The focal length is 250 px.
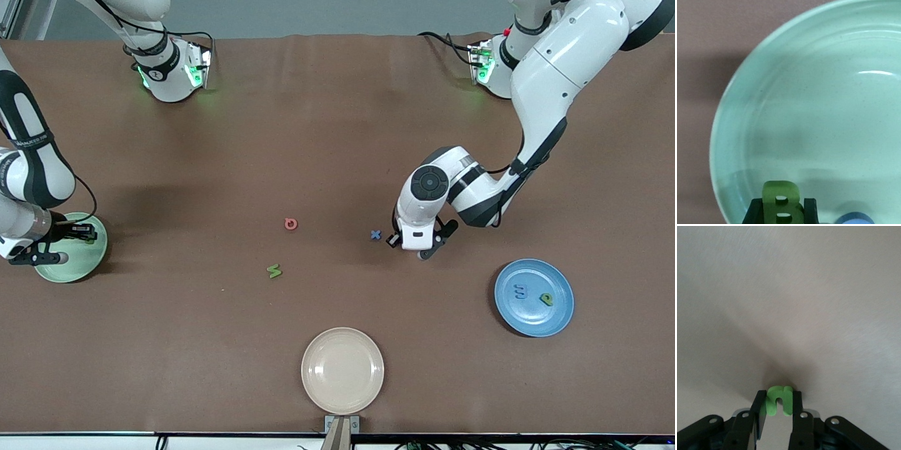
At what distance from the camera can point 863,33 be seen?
14.6cm

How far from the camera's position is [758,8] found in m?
0.154

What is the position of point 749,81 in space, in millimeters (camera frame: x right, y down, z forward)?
(-23, -17, 147)

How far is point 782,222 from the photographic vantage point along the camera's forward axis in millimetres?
144

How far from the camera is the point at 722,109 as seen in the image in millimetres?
145

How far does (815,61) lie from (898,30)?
5.0 cm

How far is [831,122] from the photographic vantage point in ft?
0.538

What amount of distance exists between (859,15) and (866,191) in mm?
115

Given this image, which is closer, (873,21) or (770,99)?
(873,21)

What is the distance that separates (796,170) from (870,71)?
0.081m

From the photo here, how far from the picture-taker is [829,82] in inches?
6.22

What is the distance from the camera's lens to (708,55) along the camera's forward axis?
0.537ft

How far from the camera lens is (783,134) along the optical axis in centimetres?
16.9

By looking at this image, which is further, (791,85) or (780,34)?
(791,85)

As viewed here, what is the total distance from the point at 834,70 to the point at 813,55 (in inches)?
0.62

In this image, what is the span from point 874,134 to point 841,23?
0.073 meters

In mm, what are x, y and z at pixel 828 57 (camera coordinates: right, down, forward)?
(24, -33, 154)

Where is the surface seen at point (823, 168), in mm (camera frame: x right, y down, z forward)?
(24, 39, 172)

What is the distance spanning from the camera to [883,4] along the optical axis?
126mm
